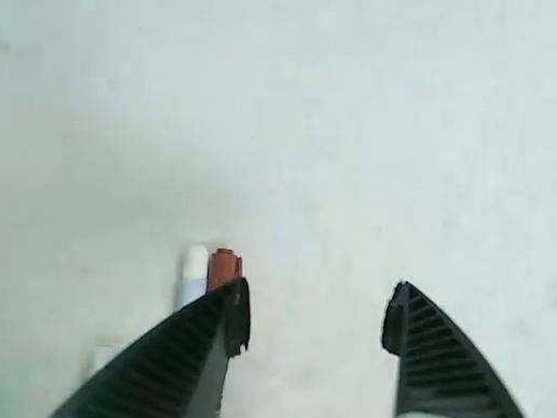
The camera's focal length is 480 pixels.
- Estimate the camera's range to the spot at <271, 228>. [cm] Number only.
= 22.7
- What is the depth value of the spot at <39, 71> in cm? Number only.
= 24.1
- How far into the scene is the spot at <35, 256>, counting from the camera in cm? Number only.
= 22.9
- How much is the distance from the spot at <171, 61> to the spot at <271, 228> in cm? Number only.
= 9.6
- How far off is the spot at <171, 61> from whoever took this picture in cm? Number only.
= 23.8
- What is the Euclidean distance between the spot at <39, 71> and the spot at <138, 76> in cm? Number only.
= 5.0
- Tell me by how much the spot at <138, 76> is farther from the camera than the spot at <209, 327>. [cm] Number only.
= 12.9
